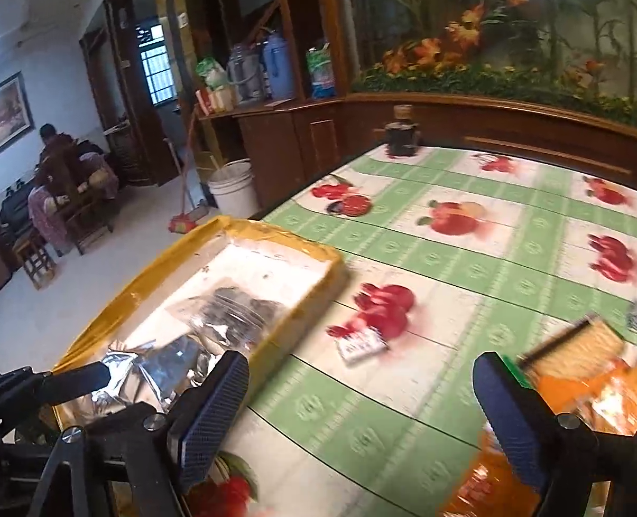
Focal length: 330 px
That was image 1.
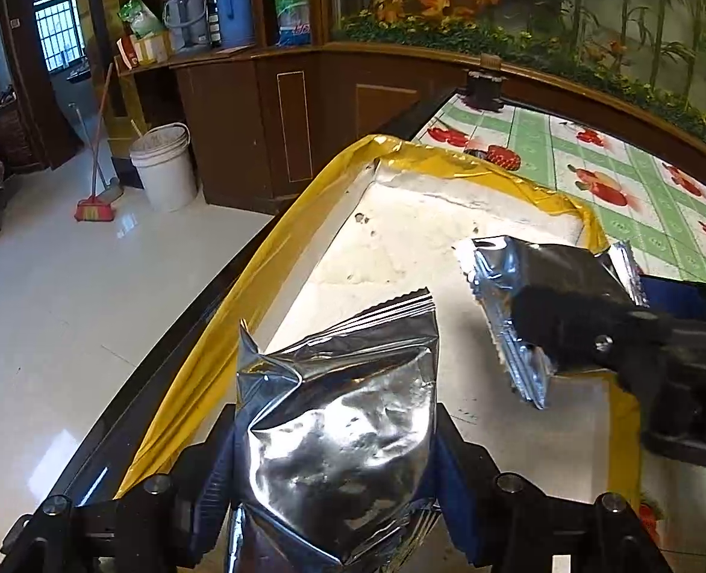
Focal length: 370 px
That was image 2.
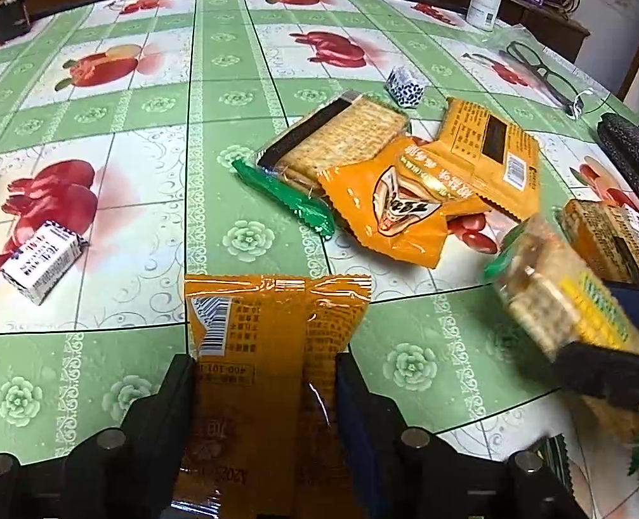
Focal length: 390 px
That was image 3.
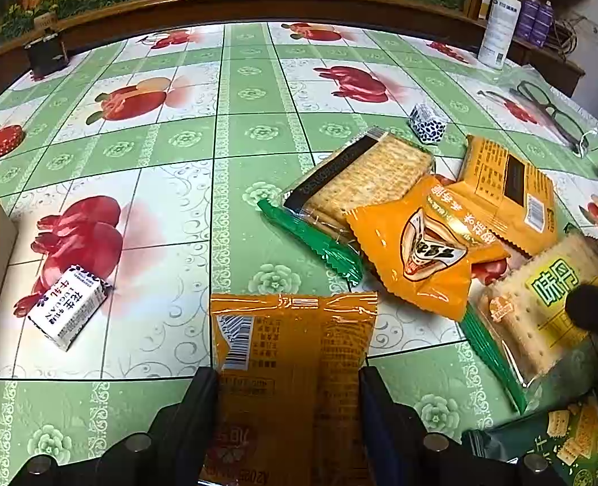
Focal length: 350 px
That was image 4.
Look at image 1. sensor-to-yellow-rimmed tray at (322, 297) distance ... 11 in
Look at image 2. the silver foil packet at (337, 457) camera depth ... 3 in
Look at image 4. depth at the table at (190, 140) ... 9 in
